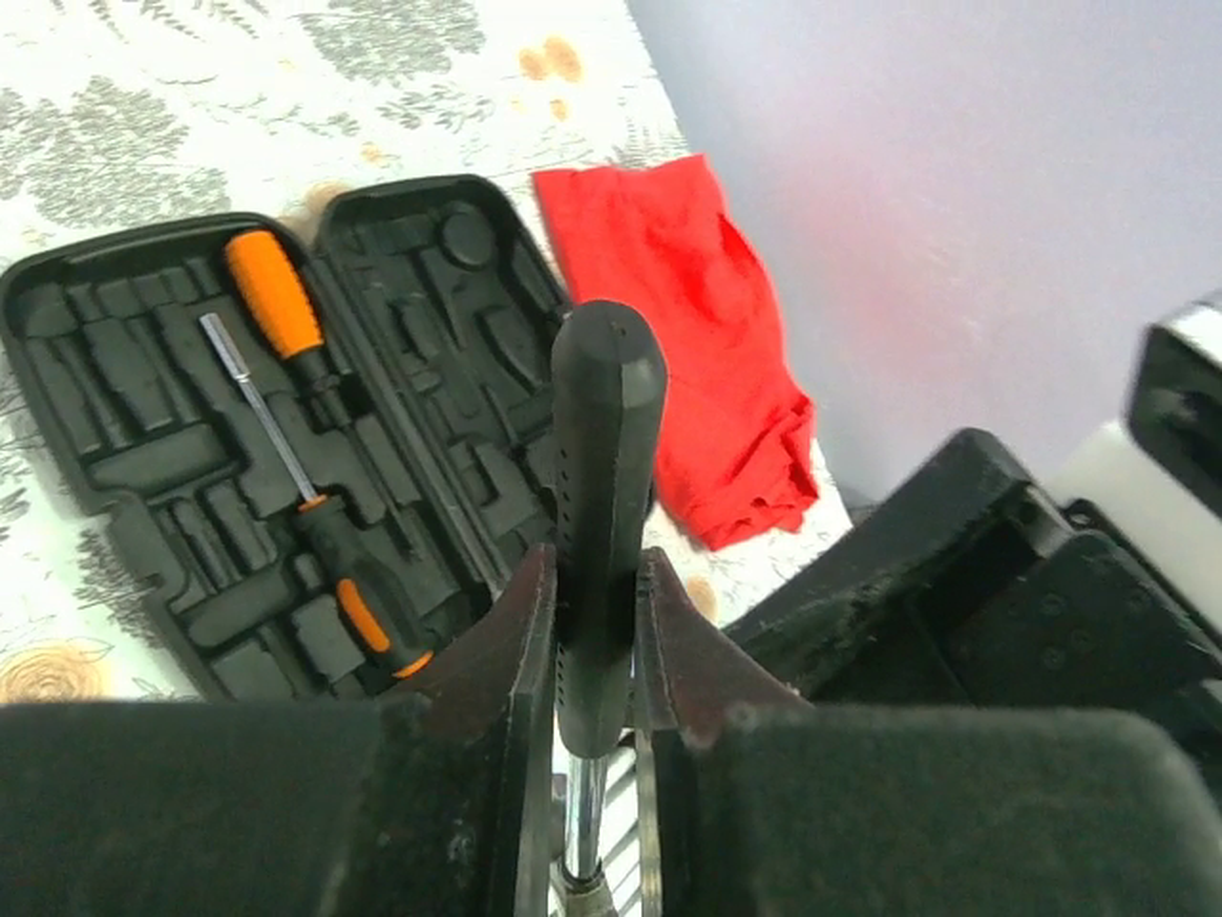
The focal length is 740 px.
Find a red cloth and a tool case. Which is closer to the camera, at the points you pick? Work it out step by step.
Red cloth: pixel (646, 239), depth ~ 56.7 cm
Tool case: pixel (434, 291), depth ~ 44.7 cm
Comparison: 44.7 < 56.7
Answer: tool case
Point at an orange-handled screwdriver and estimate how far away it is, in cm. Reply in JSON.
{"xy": [371, 597], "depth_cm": 35.6}
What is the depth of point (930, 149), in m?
0.614
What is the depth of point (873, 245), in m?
0.669
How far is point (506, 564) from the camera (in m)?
0.425
